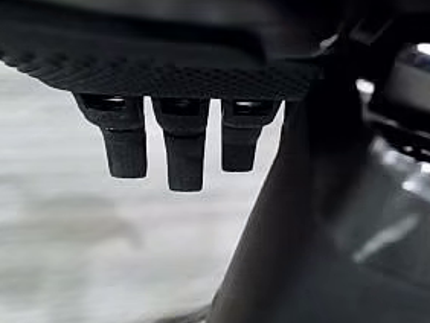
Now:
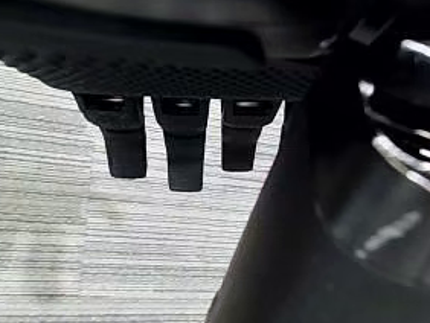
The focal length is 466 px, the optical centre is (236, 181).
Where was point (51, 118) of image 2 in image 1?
hidden
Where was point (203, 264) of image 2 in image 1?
out of view
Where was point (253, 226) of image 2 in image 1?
on the gripper
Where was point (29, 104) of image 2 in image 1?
hidden
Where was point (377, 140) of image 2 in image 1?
moved
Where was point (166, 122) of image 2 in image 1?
on the gripper
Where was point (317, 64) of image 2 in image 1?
on the gripper
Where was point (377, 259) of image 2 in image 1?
on the gripper
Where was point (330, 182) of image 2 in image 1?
on the gripper
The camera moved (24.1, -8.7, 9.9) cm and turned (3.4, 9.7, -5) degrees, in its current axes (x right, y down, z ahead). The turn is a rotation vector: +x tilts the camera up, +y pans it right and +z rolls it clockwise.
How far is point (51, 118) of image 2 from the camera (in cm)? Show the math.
Match in image 1: hidden, so can't triangulate
Depth by eye ≈ 60.6 cm
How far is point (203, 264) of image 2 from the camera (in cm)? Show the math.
Match in image 1: out of view, so can't triangulate
Depth by eye ≈ 64.5 cm
